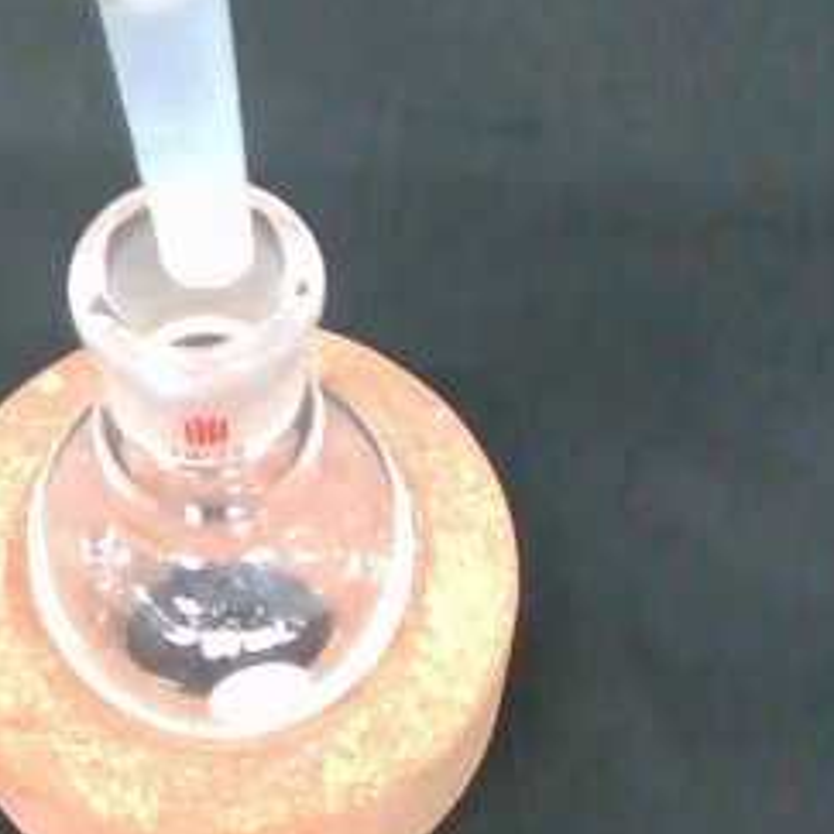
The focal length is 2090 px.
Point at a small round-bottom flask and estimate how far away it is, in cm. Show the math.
Position in the image: (224, 547)
Opposite edges: (46, 465), (392, 465)
Size in pixels = 392 − 46 = 346 px
True size ≈ 4.4 cm
Distance = focal length × true size / size in pixels = 2090 × 4.4 / 346 = 26.6 cm
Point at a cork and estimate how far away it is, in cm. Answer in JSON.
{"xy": [255, 825], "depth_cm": 26.2}
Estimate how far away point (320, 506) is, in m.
0.258
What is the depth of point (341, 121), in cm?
34.0
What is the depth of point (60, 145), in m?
0.339
